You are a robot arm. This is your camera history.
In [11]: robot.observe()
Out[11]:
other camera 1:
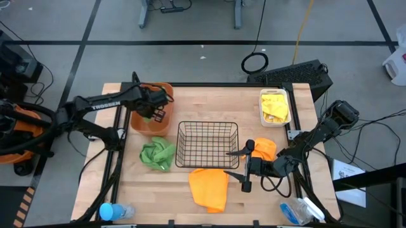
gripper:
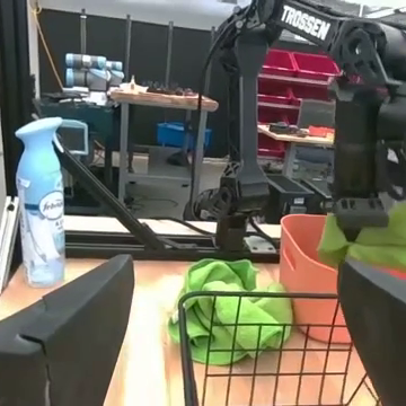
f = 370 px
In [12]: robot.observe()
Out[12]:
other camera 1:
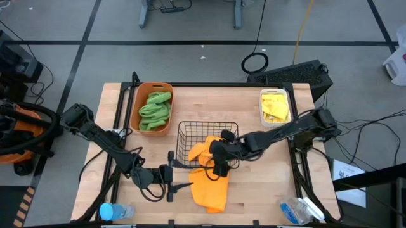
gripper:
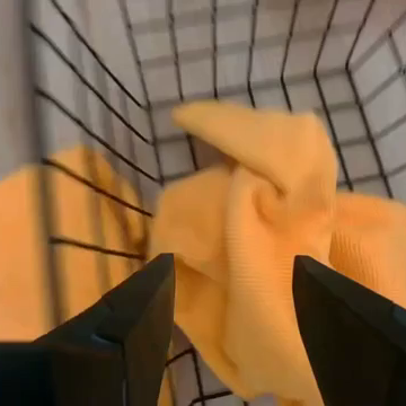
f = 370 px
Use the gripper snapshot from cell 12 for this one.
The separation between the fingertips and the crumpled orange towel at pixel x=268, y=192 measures 7.0 cm.
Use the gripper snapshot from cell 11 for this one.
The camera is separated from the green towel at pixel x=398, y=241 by 41.5 cm.
